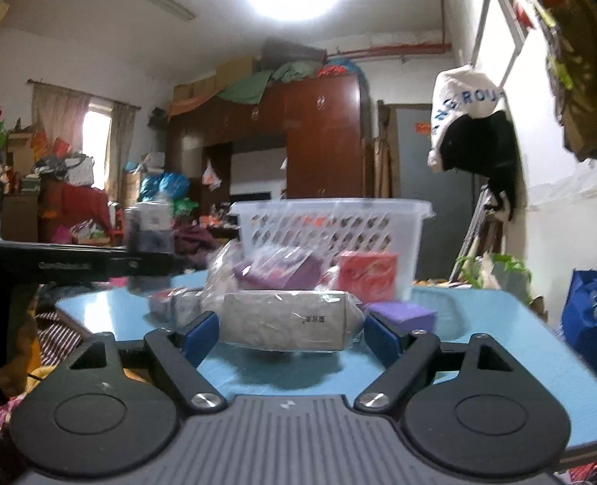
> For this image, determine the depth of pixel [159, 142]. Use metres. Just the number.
3.76
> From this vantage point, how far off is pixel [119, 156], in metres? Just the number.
3.30
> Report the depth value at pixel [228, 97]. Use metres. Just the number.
3.06
